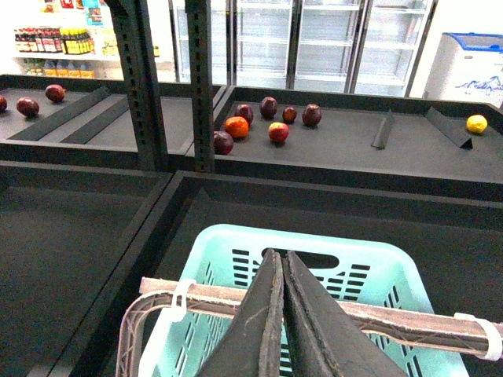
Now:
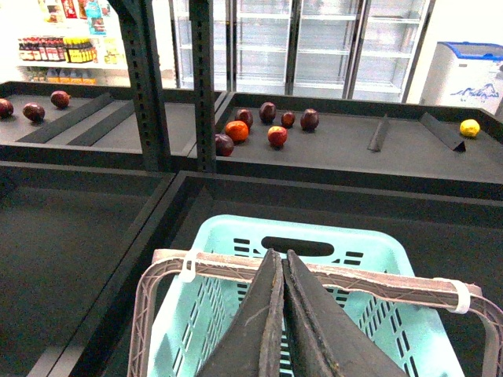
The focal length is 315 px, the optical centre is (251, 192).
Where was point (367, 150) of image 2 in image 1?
[371, 147]
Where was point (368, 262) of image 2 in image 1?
[375, 276]
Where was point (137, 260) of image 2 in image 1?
[132, 269]
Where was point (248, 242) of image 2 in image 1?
[248, 253]
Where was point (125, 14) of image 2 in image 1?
[117, 6]
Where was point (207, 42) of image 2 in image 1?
[204, 36]
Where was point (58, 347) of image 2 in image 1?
[45, 367]
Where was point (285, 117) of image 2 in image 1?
[287, 112]
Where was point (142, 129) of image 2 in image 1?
[137, 128]
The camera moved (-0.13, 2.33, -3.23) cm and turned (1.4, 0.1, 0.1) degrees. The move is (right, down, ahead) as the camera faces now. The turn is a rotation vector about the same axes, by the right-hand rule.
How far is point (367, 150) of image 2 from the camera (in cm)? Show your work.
Same point in image 1: (371, 147)
Lens distortion: small
Corrected for the turn = (371, 147) rotated by (-1.4, -0.1, -0.1) degrees = (370, 155)
Parallax in y = 155 − 150 = 5 px, too small to triangulate
Depth ≈ 123.5 cm
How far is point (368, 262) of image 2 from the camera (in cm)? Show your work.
Same point in image 1: (375, 276)
Lens distortion: small
Corrected for the turn = (375, 276) rotated by (-1.4, -0.1, -0.1) degrees = (375, 284)
Parallax in y = 284 − 262 = 22 px
Pixels from centre = 284 − 192 = 92 px
Depth = (focal length × move down − pixels from centre × move ahead) / parallax = (315 × 2.33 − 92 × (-3.23)) / 22 = (733.95 − (-297.16)) / 22 = 1031.11 / 22 = 46.9 cm
